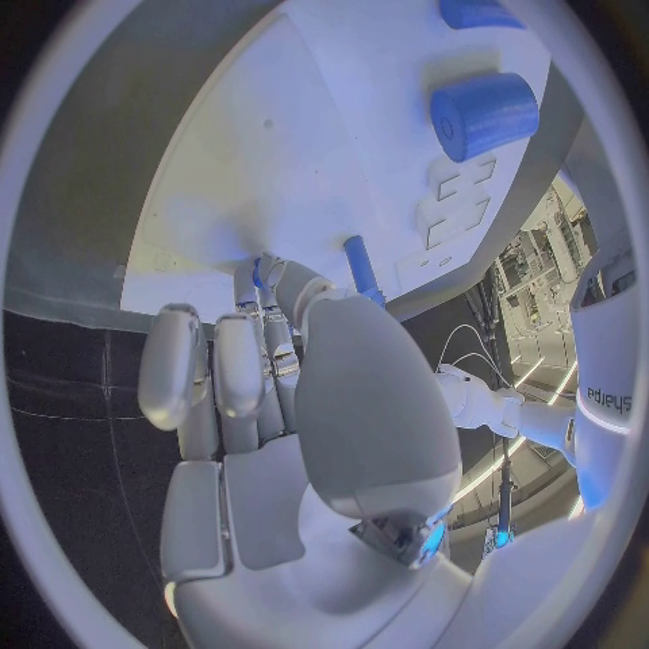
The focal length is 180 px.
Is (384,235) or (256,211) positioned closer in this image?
(256,211)

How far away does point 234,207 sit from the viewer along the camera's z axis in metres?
0.094

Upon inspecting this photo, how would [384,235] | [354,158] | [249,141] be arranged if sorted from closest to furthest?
[249,141] < [354,158] < [384,235]

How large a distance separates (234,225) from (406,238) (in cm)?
15.9

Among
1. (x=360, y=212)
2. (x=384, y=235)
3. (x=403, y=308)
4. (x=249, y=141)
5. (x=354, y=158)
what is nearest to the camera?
(x=249, y=141)

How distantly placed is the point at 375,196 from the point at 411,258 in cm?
12.1

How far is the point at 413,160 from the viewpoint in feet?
0.295

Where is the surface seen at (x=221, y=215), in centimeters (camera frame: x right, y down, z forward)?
(-5.9, -5.3, 9.5)

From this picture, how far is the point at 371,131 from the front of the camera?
7.3cm

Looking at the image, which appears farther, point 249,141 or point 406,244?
point 406,244

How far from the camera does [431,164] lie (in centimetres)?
9.3

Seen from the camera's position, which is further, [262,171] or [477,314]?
[477,314]

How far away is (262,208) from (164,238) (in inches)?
2.69

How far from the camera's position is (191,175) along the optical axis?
66 mm

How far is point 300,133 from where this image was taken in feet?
0.224

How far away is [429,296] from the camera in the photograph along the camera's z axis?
454mm

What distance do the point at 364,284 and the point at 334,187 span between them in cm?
5.8

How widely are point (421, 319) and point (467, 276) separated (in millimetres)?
302

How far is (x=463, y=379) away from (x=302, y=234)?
42.4 centimetres

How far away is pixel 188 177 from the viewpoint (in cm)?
6.7

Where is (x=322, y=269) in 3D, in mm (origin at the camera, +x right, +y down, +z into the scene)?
(5, -44, 182)

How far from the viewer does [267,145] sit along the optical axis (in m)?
0.069

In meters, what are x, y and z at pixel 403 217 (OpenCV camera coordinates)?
(0.075, -0.075, 0.138)
